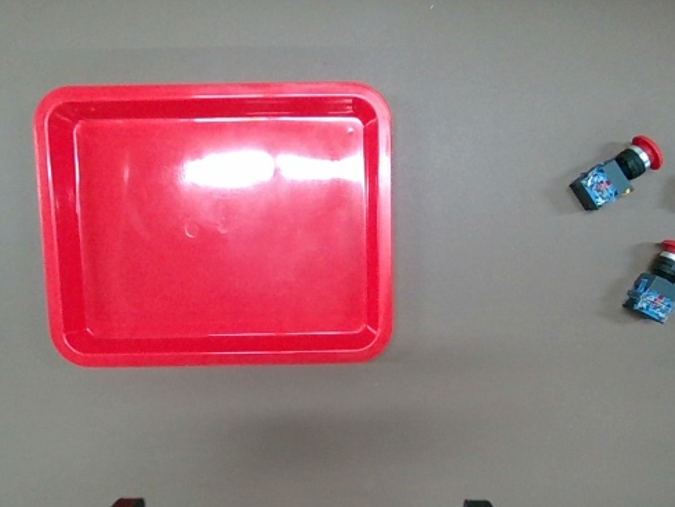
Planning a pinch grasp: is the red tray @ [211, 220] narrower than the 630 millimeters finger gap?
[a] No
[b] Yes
[b]
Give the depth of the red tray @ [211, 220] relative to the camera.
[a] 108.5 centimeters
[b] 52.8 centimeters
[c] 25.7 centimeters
[b]
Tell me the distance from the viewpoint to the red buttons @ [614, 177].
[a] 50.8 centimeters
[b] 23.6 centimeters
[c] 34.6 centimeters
[a]
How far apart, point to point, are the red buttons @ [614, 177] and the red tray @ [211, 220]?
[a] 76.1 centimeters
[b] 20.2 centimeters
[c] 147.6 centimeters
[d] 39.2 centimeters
[d]
